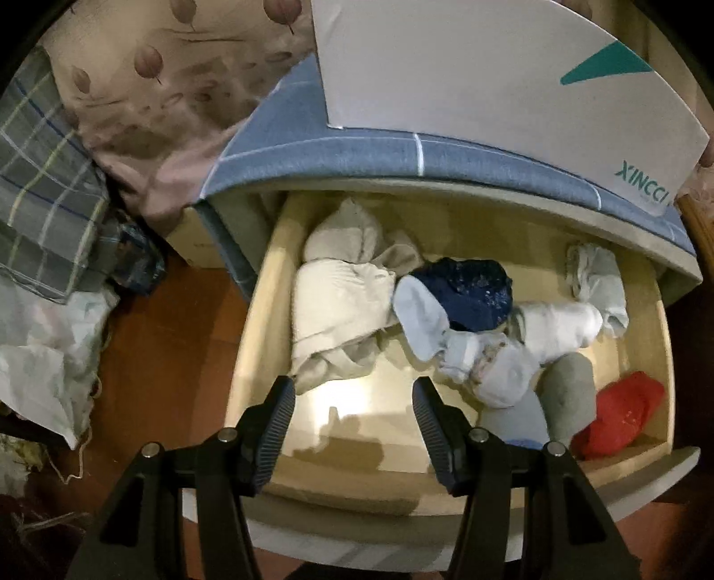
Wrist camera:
**Question:** From where this photo was taken, how far away is the drawer located at (249, 339)? Tell me briefly.
**Answer:** Estimated at 6.5 inches.

**Question:** Determine whether pixel (254, 172) is positioned farther from the camera than pixel (219, 308).
**Answer:** no

**Question:** Is pixel (501, 350) or pixel (176, 299) the nearer one? Tell me briefly.
**Answer:** It looks like pixel (501, 350) is nearer.

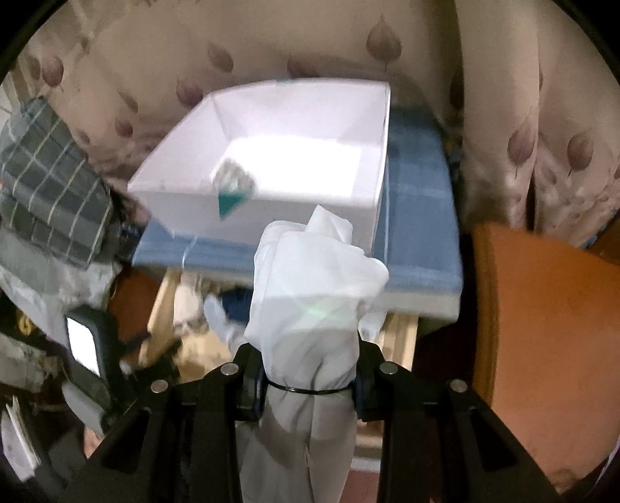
**Question:** From where this photo was taken, how far away is the pale rolled garment located at (310, 294)? Tell me briefly.
**Answer:** Estimated at 3.1 inches.

**Question:** Determine whether the open white box located at (371, 155) is positioned farther from the camera than pixel (310, 416).
**Answer:** yes

**Question:** Is pixel (439, 221) or pixel (242, 216) the nearer one? Tell me briefly.
**Answer:** It looks like pixel (242, 216) is nearer.

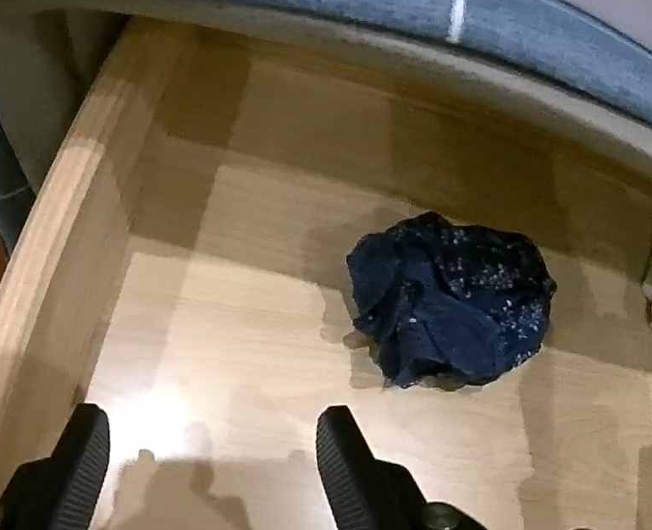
**Question:** From where this photo was taken, how far away is pixel (406, 482)? Tell me briefly.
**Answer:** Estimated at 3.4 inches.

**Question:** Determine whether the wooden drawer located at (68, 234) is positioned farther from the camera than pixel (610, 300).
**Answer:** no

**Question:** Is pixel (50, 19) or pixel (597, 373) the nearer one? Tell me briefly.
**Answer:** It looks like pixel (50, 19) is nearer.

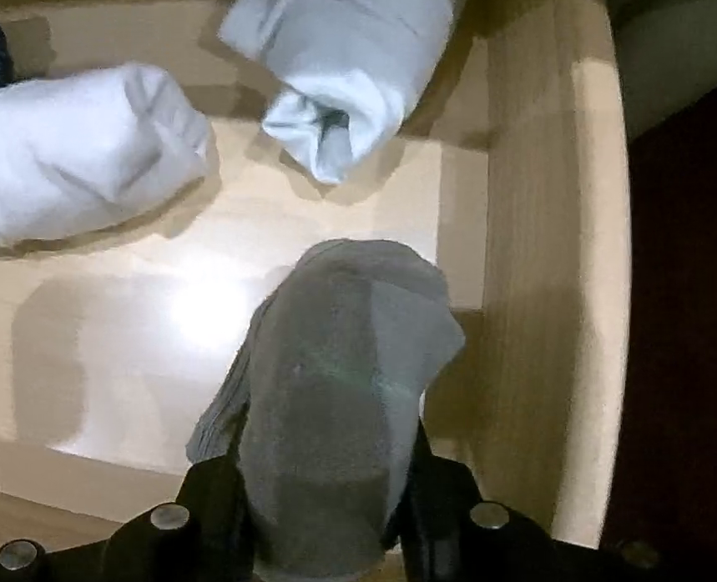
**Question:** From where this photo was taken, how far away is pixel (25, 323)? Tell me briefly.
**Answer:** Estimated at 6.2 inches.

**Question:** Determine whether pixel (129, 388) is positioned farther from the camera than pixel (339, 543).
**Answer:** yes

